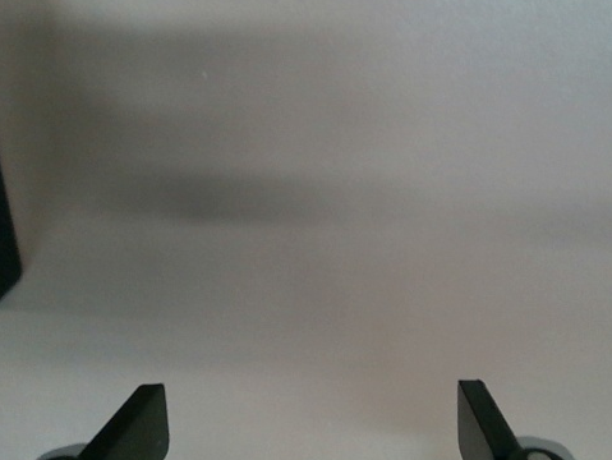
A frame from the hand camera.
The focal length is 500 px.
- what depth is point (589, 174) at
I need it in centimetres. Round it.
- Roughly 33 cm from the viewpoint.
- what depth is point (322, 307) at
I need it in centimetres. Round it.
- Roughly 39 cm from the viewpoint.
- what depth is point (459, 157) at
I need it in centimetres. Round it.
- Roughly 33 cm from the viewpoint.
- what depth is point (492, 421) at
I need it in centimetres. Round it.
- Roughly 12 cm from the viewpoint.
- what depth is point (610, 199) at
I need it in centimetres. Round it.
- Roughly 33 cm from the viewpoint.
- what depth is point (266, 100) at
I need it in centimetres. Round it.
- Roughly 33 cm from the viewpoint.
